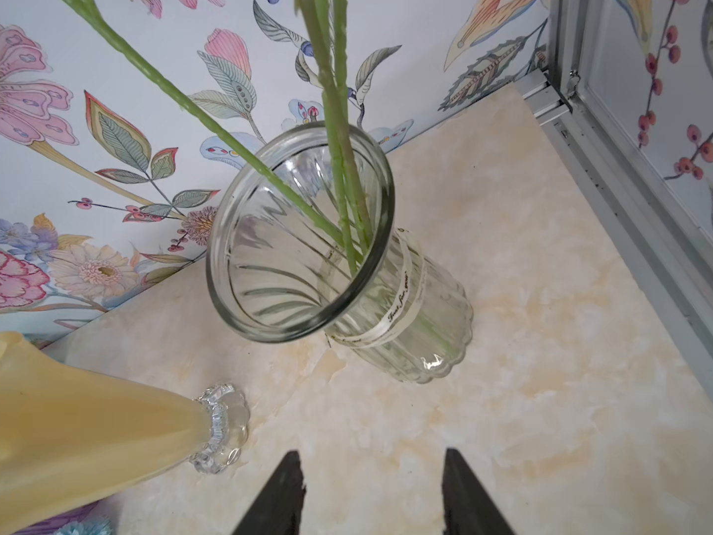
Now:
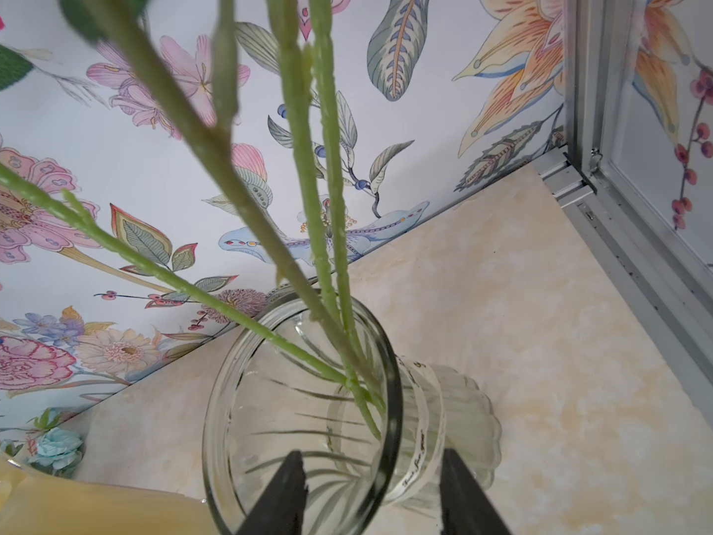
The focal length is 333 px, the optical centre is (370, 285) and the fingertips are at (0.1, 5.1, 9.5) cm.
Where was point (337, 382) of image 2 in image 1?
[329, 237]
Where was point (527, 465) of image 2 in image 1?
[494, 349]
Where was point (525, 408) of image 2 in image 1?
[495, 302]
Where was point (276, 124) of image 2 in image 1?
[263, 10]
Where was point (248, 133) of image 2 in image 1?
[232, 19]
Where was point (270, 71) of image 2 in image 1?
out of view
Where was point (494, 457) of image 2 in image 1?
[465, 337]
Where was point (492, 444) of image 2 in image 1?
[464, 325]
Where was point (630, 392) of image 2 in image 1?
[587, 282]
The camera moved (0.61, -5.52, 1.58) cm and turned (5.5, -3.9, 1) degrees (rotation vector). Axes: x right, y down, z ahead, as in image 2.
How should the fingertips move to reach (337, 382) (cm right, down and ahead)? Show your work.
In image 1: (329, 237)
Lens distortion: small, but non-square pixels can throw off triangulation
Depth by eye: about 16.7 cm
Right of the camera: about -1.7 cm
Down from the camera: about 4.6 cm
From the fingertips = (right, down, depth) - fingertips = (-1.7, 4.6, 16.7) - (0.1, 5.1, 9.5) = (-1.8, -0.5, 7.2) cm
Would closing now pinch that exact spot? no
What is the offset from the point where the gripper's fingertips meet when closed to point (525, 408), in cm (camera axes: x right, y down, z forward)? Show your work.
In image 1: (495, 302)
Lens distortion: small, but non-square pixels can throw off triangulation
Depth by eye: about 28.0 cm
Right of the camera: about 13.1 cm
Down from the camera: about 9.7 cm
From the fingertips = (right, down, depth) - fingertips = (13.1, 9.7, 28.0) - (0.1, 5.1, 9.5) = (13.0, 4.6, 18.5) cm
Would closing now pinch that exact spot? no
